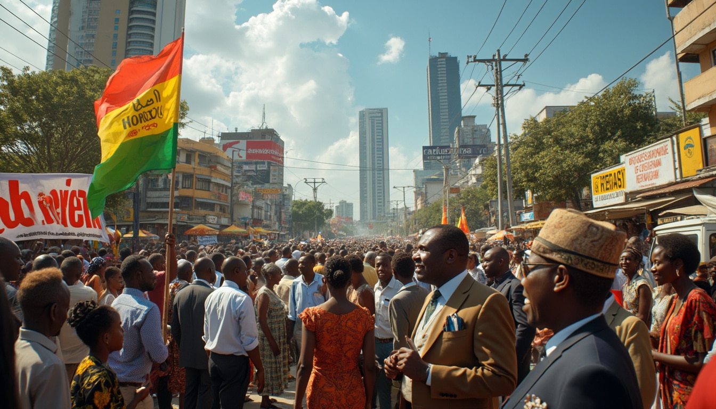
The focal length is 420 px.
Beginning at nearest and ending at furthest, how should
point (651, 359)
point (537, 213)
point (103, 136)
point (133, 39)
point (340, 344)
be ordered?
point (651, 359) → point (340, 344) → point (103, 136) → point (537, 213) → point (133, 39)

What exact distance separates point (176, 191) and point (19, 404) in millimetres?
53610

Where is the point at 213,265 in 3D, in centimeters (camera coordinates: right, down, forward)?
(-183, 77, 535)

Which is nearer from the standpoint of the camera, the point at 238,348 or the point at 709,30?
the point at 238,348

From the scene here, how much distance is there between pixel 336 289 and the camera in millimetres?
3775

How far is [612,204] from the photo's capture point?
19984 mm

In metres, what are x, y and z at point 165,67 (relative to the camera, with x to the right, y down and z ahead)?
(-2.74, -1.96, 6.03)

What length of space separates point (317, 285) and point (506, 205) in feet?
162

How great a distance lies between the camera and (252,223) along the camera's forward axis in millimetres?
62062

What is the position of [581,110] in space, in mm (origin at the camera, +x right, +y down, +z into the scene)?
(15118, -6361, 28625)

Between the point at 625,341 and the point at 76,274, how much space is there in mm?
5706

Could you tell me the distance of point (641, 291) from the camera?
13.8ft

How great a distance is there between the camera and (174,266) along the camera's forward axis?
546 cm

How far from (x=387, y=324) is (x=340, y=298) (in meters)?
1.48

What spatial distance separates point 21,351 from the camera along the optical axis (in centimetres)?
208

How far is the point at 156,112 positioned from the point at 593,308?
5910 millimetres

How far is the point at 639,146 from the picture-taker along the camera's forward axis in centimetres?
2625

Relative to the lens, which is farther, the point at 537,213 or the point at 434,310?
the point at 537,213

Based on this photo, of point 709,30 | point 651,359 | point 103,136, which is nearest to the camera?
point 651,359

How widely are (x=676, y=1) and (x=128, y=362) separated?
23.2m

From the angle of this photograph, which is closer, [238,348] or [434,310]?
[434,310]

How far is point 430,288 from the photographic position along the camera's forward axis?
22.2 feet

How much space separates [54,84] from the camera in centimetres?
2038
